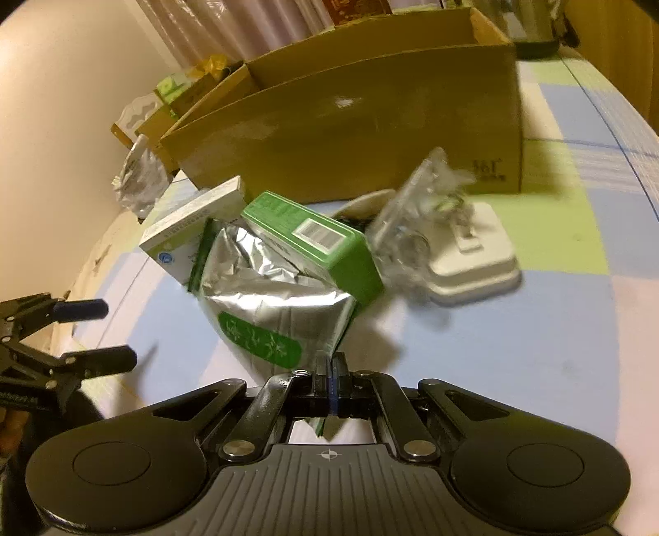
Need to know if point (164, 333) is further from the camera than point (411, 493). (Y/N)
Y
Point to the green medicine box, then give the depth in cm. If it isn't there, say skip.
(312, 243), 18.3 centimetres
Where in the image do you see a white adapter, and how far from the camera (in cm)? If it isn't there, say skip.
(473, 256), 16.9 centimetres
